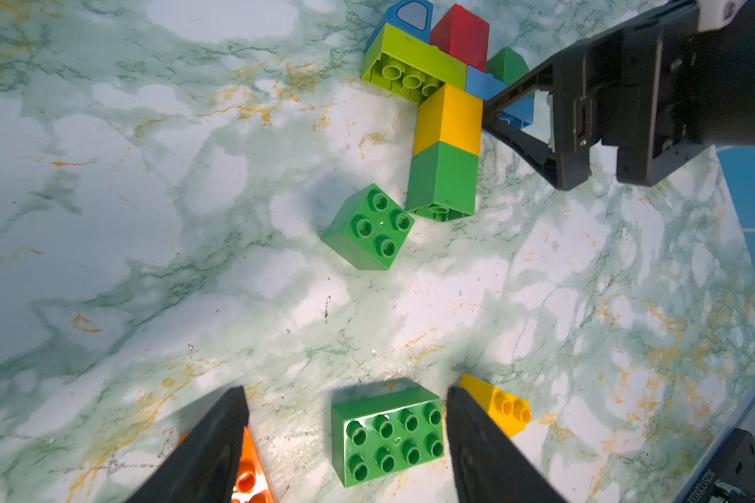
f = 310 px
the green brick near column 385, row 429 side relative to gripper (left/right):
right
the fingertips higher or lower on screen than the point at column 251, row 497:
higher
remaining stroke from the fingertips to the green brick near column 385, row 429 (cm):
4.3
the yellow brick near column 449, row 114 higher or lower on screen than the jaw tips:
higher
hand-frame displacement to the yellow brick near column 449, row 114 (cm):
7.0 right; 6.1 up; 14.4 forward
